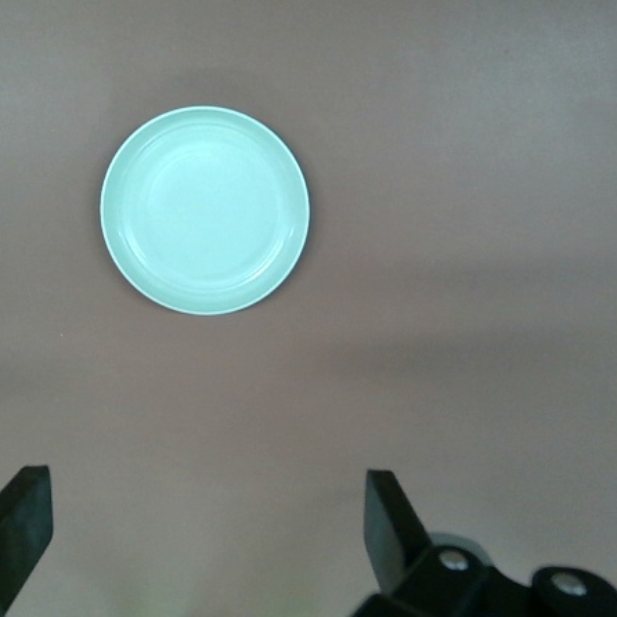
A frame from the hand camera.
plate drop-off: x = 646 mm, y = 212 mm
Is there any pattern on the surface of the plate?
No, it is plain and smooth, with a raised rim around the edge.
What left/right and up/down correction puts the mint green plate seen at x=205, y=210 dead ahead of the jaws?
Left 28 millimetres and up 92 millimetres
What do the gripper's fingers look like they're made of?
Black plastic or metal
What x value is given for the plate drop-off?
The x value for the plate drop-off is 646 mm.
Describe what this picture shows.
A round, pale mint green plate sits on a plain greyish-brown surface, with parts of a black gripper visible along the bottom edge.
